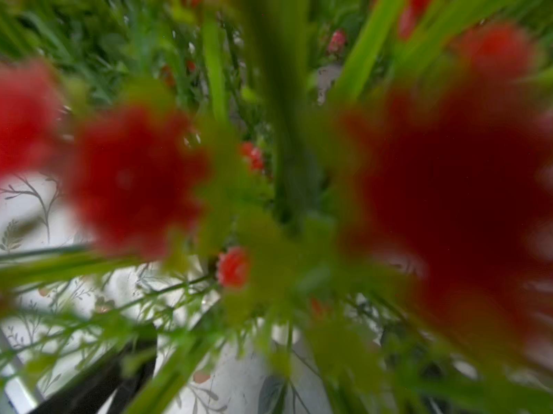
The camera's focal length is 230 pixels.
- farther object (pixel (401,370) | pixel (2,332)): pixel (2,332)
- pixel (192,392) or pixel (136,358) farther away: pixel (192,392)
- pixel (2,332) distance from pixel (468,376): 0.256 m
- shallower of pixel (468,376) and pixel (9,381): pixel (468,376)
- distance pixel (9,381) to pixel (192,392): 0.118 m
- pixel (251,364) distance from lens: 0.149 m
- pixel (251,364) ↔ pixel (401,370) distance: 0.102 m
